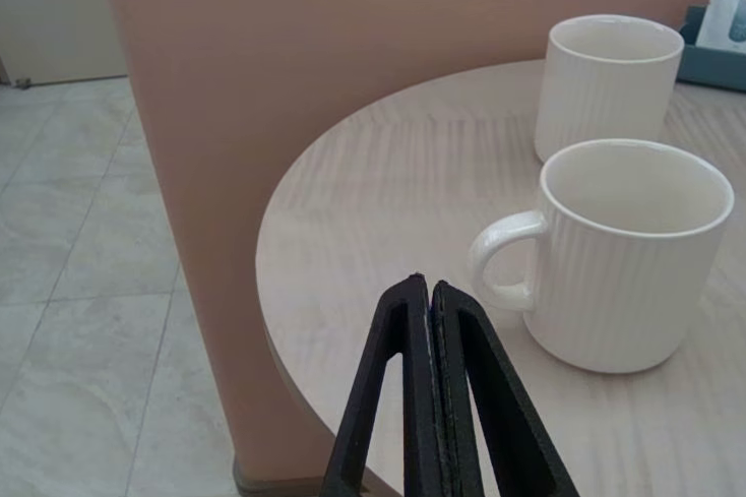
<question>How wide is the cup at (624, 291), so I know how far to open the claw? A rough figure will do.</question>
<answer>Roughly 9 cm.</answer>
